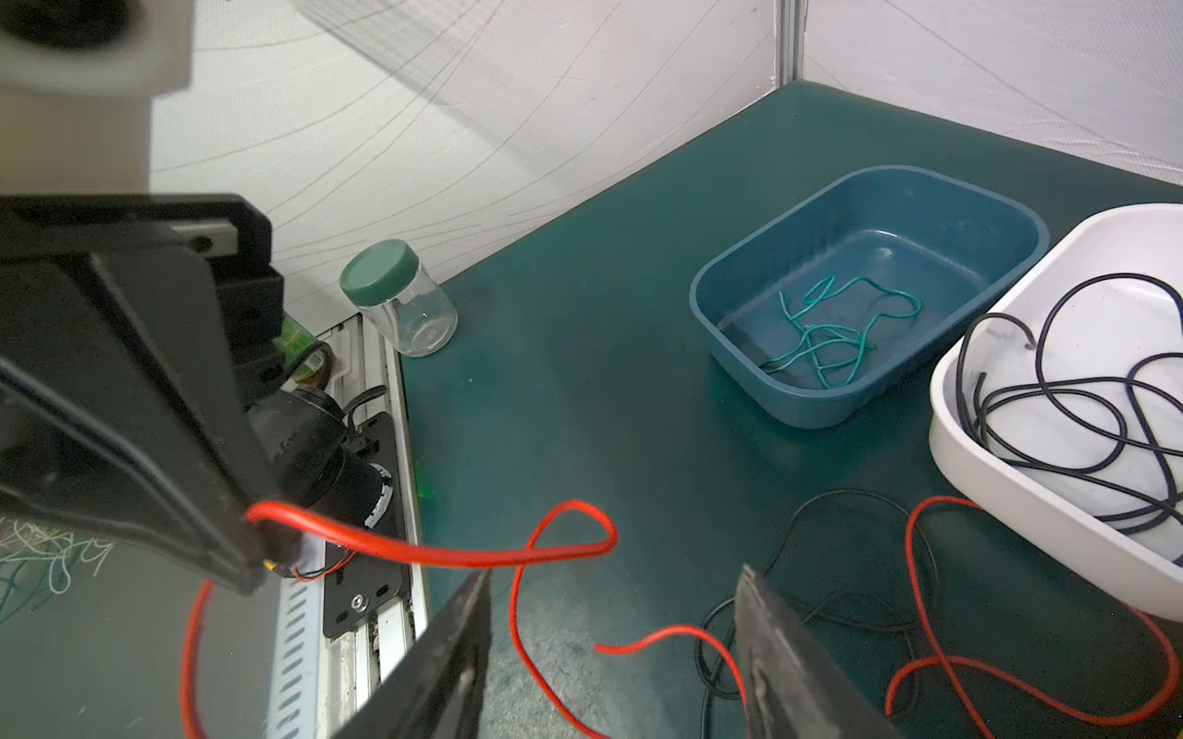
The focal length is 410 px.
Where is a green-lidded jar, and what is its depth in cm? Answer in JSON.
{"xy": [388, 283], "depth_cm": 43.6}
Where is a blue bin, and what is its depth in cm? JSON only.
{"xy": [906, 226], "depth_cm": 39.5}
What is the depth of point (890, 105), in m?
0.561
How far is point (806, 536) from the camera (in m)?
0.282
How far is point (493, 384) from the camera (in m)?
0.452
